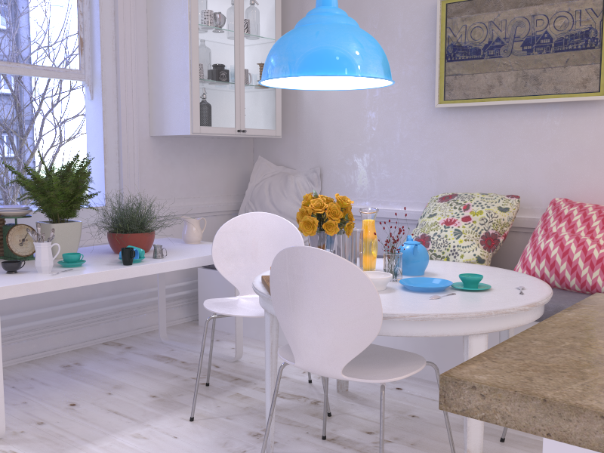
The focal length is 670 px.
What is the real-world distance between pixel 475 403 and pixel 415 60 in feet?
11.5

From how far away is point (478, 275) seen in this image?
2.47m

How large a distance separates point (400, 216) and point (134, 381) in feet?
6.18

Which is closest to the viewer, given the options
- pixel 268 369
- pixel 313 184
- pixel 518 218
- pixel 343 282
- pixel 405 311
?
pixel 343 282

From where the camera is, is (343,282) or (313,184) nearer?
(343,282)

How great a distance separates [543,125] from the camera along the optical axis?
3.60 m

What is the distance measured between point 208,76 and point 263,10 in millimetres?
683

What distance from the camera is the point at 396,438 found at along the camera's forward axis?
265 cm

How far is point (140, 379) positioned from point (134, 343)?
66 centimetres

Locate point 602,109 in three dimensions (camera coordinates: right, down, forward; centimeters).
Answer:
(153, -60, 340)

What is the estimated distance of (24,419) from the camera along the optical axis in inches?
112

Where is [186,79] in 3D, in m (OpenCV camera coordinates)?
(-0.68, -0.87, 3.99)

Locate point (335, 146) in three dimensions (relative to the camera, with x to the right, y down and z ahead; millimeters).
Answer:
(226, -540, 4501)

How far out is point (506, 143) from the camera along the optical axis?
3.74 metres

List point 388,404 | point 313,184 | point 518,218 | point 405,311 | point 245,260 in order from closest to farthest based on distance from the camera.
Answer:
point 405,311 < point 388,404 < point 245,260 < point 518,218 < point 313,184

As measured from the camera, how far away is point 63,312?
12.7 ft

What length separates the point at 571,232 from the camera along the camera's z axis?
10.5 ft

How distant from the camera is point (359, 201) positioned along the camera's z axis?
441cm

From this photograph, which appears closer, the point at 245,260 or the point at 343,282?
the point at 343,282

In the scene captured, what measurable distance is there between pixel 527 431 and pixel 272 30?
406cm

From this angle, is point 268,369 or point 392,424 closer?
point 268,369

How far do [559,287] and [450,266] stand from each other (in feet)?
1.97

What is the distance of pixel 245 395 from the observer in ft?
10.3
